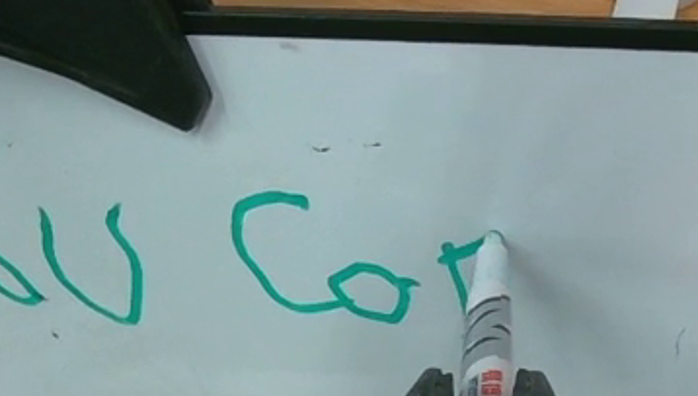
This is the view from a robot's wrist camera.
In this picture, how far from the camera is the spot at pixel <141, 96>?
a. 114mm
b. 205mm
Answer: b. 205mm
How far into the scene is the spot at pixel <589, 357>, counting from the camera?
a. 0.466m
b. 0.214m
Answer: b. 0.214m
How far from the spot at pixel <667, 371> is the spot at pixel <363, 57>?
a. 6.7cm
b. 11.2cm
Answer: b. 11.2cm
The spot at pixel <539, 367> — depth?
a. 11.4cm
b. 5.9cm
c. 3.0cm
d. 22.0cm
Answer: d. 22.0cm
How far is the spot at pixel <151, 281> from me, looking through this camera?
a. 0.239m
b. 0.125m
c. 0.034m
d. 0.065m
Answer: a. 0.239m
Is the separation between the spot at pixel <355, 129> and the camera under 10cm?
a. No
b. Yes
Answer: a. No
